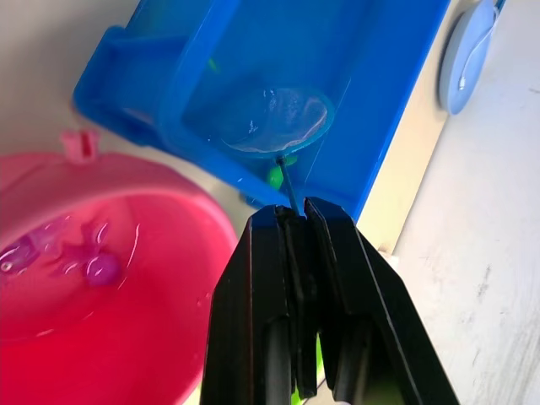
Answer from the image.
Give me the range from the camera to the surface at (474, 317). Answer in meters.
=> 0.551 m
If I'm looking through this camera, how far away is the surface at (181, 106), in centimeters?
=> 10.9 cm
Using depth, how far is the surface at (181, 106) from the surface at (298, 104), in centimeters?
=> 10.4 cm
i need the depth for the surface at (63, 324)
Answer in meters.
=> 0.157 m
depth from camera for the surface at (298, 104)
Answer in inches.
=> 7.8 in
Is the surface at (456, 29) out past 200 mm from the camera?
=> Yes
